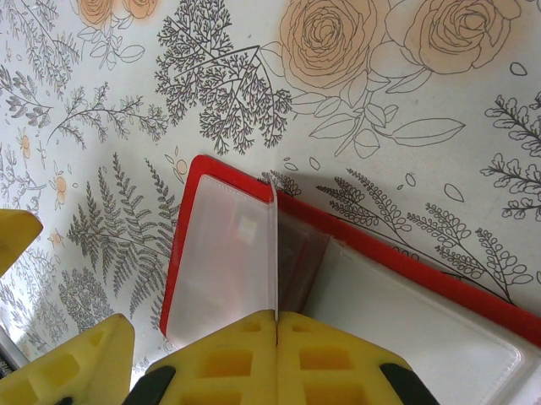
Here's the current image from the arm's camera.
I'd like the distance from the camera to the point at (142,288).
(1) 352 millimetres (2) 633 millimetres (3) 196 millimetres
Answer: (3) 196 millimetres
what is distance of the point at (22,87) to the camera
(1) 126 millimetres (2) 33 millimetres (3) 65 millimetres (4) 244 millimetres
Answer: (4) 244 millimetres
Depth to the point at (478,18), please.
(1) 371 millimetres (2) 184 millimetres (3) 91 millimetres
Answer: (3) 91 millimetres
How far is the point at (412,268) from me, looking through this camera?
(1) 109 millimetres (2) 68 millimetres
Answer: (1) 109 millimetres
